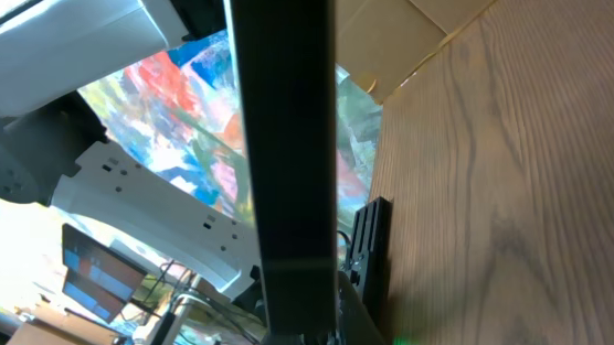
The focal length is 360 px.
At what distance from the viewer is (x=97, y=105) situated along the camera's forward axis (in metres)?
1.124

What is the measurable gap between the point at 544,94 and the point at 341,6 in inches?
17.66

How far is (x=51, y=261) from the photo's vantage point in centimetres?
238.1

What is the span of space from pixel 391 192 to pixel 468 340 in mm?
288

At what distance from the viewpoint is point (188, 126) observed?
109.8 cm

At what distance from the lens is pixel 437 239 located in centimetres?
42.1

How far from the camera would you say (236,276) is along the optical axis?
355 millimetres

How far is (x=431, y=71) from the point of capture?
2.324 ft

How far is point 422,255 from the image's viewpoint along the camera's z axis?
430mm

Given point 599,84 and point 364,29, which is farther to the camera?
point 364,29

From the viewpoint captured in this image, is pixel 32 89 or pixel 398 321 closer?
pixel 32 89

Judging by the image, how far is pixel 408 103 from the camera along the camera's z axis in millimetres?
718

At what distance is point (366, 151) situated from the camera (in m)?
0.974

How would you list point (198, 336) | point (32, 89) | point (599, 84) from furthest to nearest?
point (198, 336), point (599, 84), point (32, 89)

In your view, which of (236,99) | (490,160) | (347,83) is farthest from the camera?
(236,99)

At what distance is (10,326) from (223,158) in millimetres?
4249

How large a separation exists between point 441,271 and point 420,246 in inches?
2.28

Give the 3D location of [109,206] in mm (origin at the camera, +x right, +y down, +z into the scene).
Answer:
(-175, 30, 319)

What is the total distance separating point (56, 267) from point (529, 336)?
9.495 feet

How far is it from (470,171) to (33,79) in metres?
0.440

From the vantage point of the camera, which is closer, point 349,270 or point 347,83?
point 349,270

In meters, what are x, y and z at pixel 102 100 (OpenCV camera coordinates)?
(-0.635, -0.223, 1.106)

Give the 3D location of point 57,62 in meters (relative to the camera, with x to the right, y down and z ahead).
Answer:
(-0.166, -0.073, 0.236)
